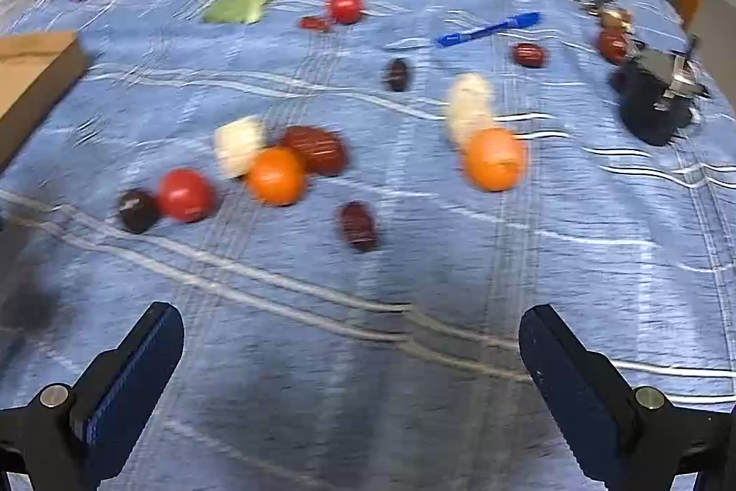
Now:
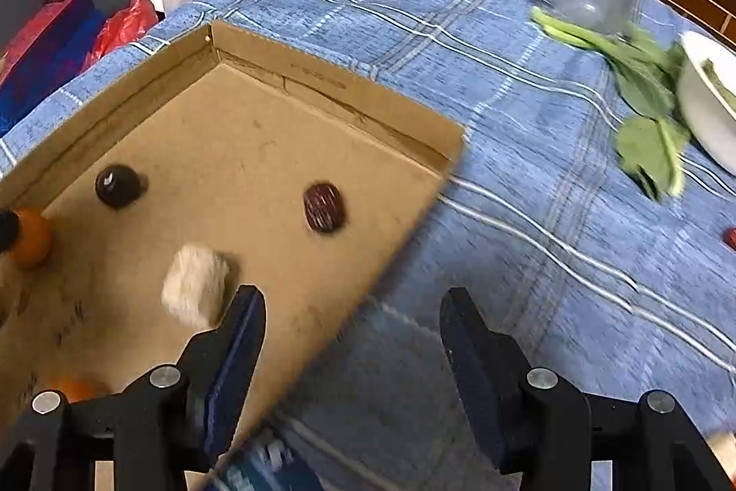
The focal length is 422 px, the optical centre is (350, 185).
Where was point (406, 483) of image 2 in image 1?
[33, 199]
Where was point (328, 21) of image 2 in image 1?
[52, 23]
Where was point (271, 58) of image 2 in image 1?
[10, 47]
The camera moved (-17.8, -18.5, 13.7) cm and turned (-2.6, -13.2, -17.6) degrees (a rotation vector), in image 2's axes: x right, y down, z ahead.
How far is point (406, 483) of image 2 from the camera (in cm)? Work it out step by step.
Same point in image 1: (33, 199)
Lens distortion: too large to triangulate
Depth by eye: about 14.2 cm
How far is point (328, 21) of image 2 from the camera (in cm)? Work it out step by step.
Same point in image 1: (52, 23)
Lens distortion: too large to triangulate
Depth by eye: about 33.4 cm
